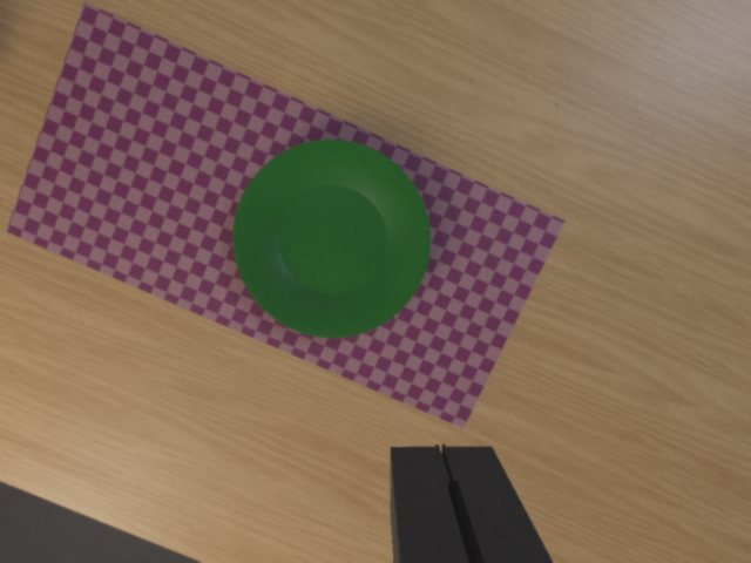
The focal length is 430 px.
Q: Give the two-axis move, ignoring depth, that centers the gripper on the plate at (331,238). Answer in centimeters. Return JSON. Use signs: + is left and up.
A: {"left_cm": 5.6, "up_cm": 5.2}
Q: Left of the end effector or right of it, where's point (177,544)? Return JSON.
A: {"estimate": "left"}
Q: What planar move lines the claw up with point (711,235), no forward motion in centimeters? Return JSON. Count left and up as positive.
A: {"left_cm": -29.5, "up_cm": 5.6}
